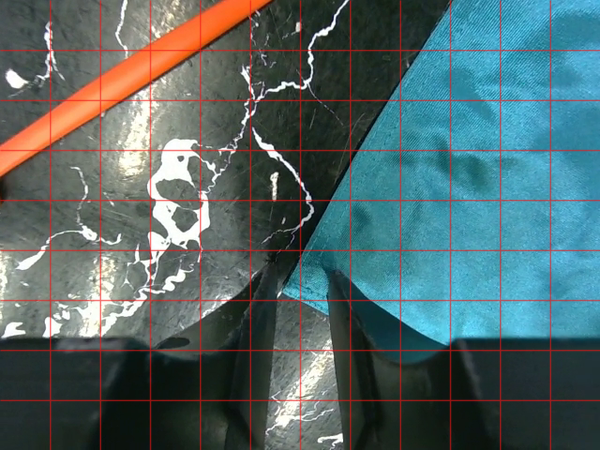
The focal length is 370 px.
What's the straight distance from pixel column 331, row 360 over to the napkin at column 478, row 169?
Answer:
0.108m
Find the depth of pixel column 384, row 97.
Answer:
0.119m
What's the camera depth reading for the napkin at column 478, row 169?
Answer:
0.129m
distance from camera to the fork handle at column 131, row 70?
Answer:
0.112m
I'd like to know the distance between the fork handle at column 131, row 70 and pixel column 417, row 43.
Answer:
0.088m
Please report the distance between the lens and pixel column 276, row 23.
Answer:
0.109m
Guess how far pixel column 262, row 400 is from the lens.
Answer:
0.101m
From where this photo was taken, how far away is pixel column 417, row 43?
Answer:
0.111m
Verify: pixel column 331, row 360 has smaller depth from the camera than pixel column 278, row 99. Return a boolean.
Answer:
false
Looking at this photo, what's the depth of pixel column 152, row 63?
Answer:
0.111m
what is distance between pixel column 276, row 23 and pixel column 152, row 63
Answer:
0.040m
